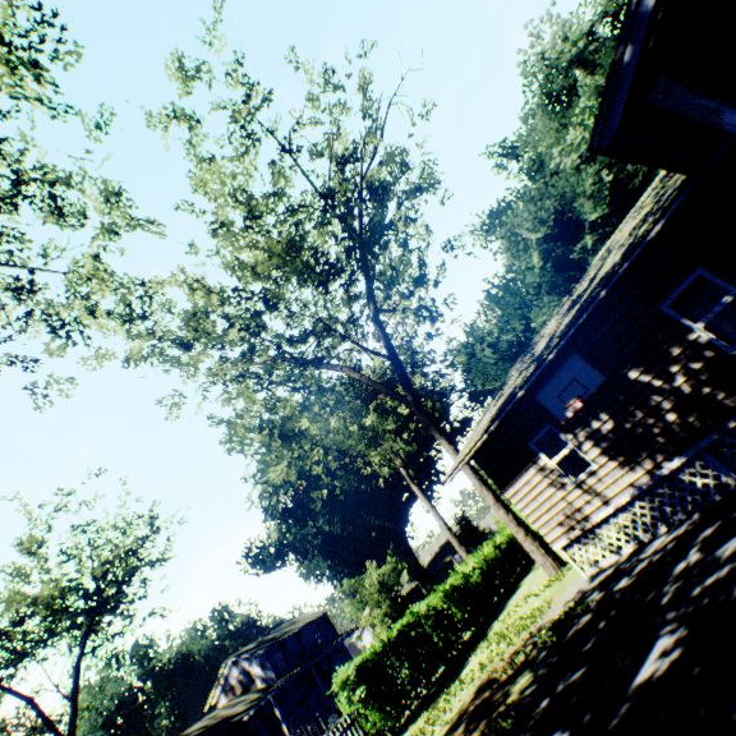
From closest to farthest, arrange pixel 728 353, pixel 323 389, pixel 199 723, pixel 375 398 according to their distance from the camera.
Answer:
pixel 728 353 → pixel 323 389 → pixel 375 398 → pixel 199 723

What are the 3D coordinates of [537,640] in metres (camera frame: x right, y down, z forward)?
(4.06, 6.57, 9.80)

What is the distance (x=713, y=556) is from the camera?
6.69 m

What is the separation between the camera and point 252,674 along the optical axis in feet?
135

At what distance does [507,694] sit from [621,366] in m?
7.54

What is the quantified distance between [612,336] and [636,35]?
23.3 ft

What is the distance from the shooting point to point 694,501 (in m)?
10.2

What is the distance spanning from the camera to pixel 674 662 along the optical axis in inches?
195

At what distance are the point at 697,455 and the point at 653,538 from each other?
96.7 inches

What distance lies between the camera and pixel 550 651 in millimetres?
8550

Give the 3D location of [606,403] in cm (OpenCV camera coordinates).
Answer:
(592, 88, 1028)

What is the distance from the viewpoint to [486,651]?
13.0 m

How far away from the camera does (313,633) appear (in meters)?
49.7

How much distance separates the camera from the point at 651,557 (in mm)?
8956

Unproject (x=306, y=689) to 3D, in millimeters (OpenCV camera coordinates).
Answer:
(-7703, 39545, 49518)

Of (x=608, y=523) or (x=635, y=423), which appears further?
(x=608, y=523)

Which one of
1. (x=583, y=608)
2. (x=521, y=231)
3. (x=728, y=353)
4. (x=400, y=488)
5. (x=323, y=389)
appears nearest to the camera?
(x=728, y=353)

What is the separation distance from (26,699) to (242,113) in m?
47.7

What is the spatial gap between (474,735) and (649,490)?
6721 millimetres

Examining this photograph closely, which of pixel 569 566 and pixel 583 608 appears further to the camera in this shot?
pixel 569 566

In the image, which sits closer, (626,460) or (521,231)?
(626,460)

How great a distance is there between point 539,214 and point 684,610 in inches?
1124

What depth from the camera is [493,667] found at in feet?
34.7
